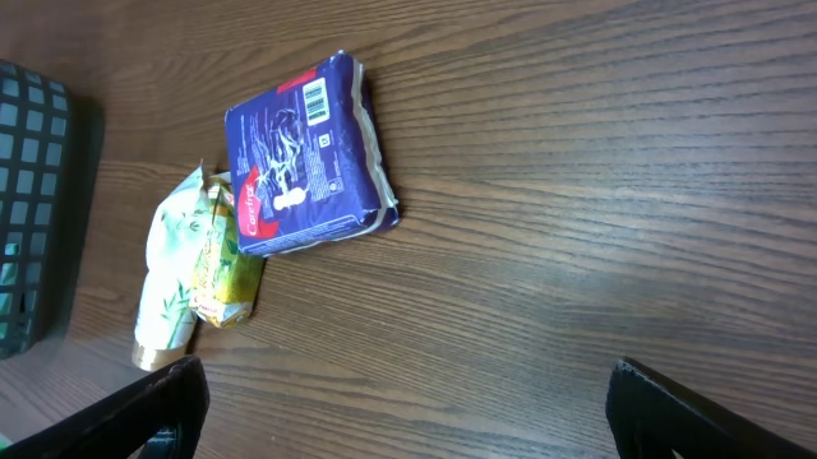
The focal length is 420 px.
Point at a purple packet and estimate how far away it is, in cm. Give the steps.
Position in the image: (310, 185)
Opposite edges: (282, 84), (322, 241)
Size in the image = √((322 − 282)² + (241 − 84)²) = 162 px
True size ≈ 12.3 cm
Distance from the camera = focal length × true size ÷ size in the image = 420 × 12.3 ÷ 162 = 31.9 cm
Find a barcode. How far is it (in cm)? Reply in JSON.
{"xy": [315, 102], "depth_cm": 29.6}
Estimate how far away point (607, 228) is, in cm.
25.6
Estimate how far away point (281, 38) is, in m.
0.397
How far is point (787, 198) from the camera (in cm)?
21.7
